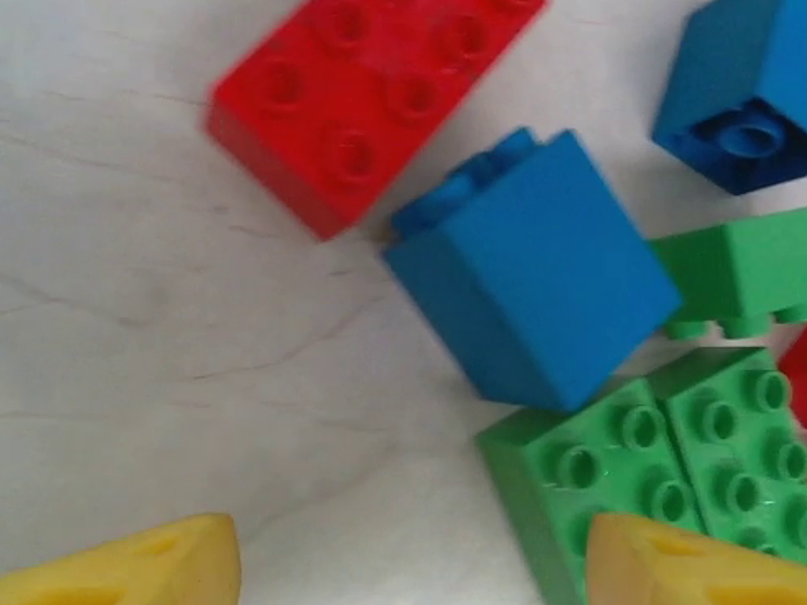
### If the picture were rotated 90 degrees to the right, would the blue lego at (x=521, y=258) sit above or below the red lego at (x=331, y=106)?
below

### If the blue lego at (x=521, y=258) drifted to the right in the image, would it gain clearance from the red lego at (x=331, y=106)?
yes

